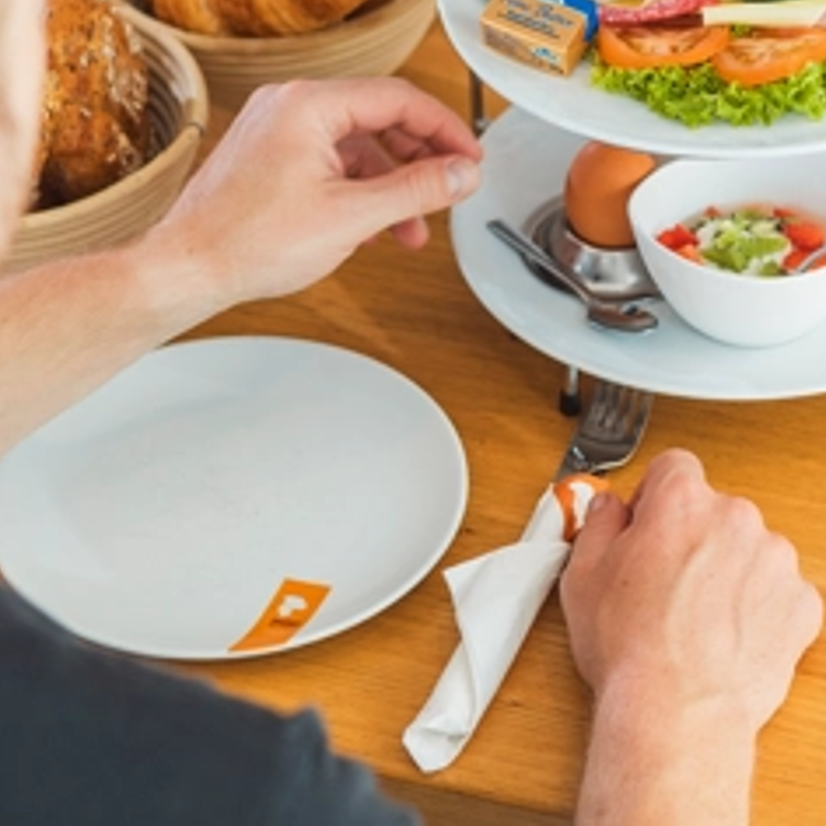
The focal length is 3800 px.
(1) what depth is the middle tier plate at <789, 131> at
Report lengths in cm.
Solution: 149.9 cm
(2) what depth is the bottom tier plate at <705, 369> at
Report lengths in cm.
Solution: 156.7 cm
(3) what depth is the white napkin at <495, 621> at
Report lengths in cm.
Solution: 148.0 cm
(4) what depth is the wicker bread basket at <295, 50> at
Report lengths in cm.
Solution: 171.1 cm
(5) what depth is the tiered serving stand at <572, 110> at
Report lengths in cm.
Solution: 151.3 cm
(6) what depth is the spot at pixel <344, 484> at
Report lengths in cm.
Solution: 155.6 cm
